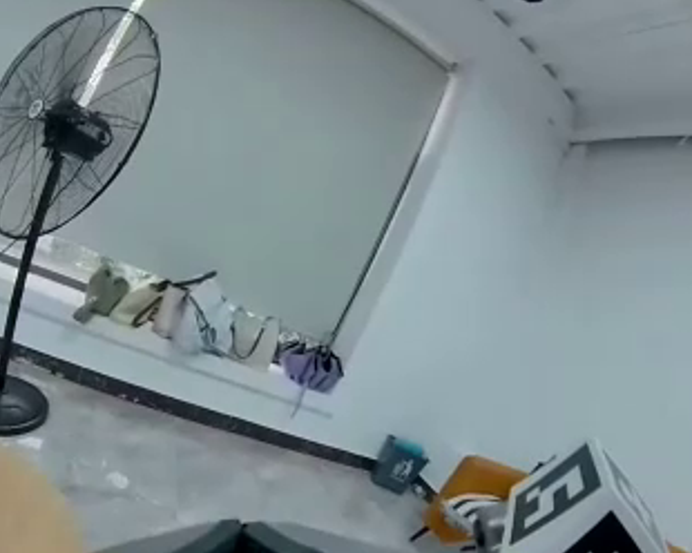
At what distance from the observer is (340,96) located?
1.899 metres

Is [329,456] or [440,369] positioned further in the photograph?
[440,369]

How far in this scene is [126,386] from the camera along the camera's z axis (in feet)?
4.327

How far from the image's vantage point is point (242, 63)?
1.647m

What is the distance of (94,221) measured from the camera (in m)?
1.370

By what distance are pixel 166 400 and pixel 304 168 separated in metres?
1.432

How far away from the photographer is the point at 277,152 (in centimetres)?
176.6

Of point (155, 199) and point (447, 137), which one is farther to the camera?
point (447, 137)

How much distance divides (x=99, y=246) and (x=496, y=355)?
252.0 centimetres

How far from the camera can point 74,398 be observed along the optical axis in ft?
3.586

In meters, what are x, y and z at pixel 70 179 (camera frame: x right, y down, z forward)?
(-0.866, -0.377, 0.875)

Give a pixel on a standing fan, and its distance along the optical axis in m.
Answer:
(59, 141), 0.782 m

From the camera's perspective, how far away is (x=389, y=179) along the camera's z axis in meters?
2.067

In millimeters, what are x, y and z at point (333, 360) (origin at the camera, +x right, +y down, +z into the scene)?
(-56, 455, 1833)

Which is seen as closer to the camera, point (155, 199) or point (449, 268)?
point (155, 199)

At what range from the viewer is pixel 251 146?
1.700 meters

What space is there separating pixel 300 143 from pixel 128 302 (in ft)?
3.974

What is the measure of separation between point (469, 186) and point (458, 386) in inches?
48.82
